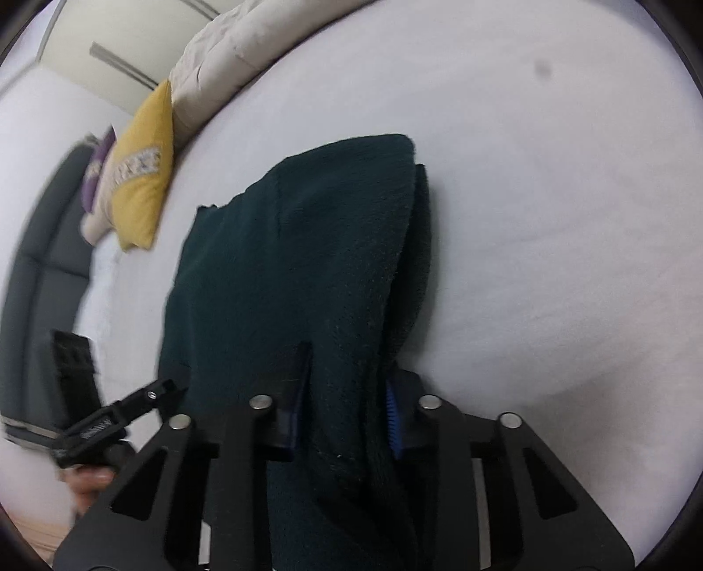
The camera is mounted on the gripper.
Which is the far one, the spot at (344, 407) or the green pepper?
Not in the image
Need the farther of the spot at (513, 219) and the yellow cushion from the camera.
The yellow cushion
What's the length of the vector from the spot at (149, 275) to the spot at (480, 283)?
About 51.2 cm
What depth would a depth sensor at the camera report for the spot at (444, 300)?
About 11.0 cm
